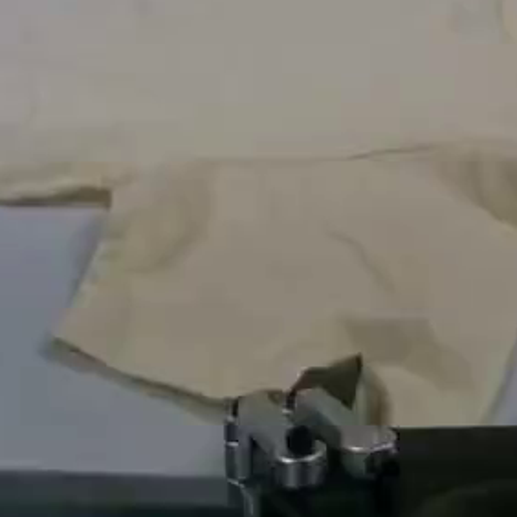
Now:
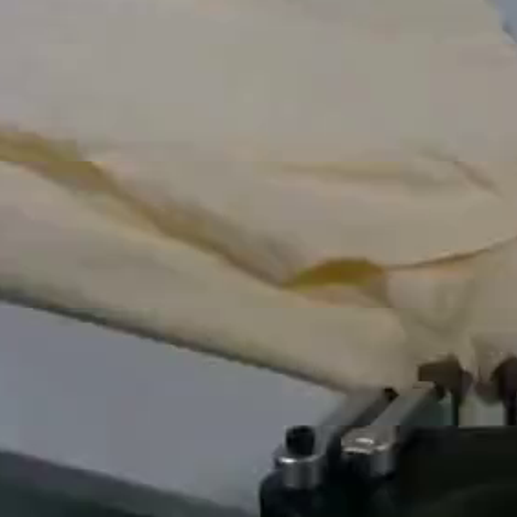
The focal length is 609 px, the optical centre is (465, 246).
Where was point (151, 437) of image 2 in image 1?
[147, 424]
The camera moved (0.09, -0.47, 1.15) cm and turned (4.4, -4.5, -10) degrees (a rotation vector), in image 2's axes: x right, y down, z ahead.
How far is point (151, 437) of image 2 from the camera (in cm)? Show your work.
Match in image 1: (147, 424)
Lens distortion: small
Without the rotation = (147, 424) rotated by (-4.4, 4.5, 10) degrees = (170, 414)
Shift in y = 414 - 437 = -23 px
Pixels from centre = 414 - 246 = 168 px
Depth = (focal length * move down - pixels from centre * move ahead) / shift = (609 * (-0.47) - 168 * 1.15) / (-23) = (-286.23 - 193.2) / (-23) = -479.43 / (-23) = 20.8 cm
